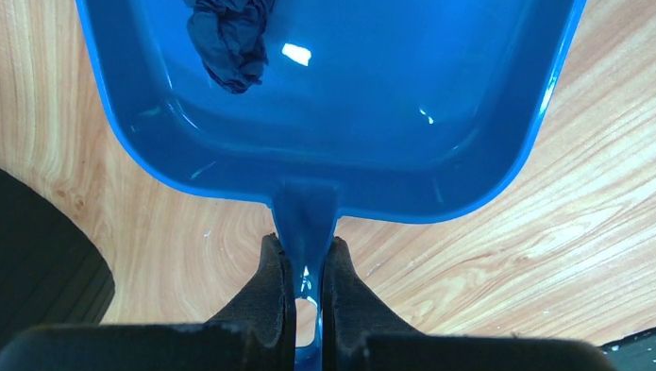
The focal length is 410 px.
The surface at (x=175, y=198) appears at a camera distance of 20.0 centimetres.
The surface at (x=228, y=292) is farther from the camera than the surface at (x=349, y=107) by 11.9 centimetres.
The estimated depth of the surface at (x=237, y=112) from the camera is 13.4 centimetres.
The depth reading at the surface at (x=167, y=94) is 13.1 centimetres.
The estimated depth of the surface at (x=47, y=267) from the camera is 21.5 centimetres.
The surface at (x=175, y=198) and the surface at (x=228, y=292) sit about 7.9 centimetres from each other.
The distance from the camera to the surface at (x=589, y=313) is 19.1 centimetres.
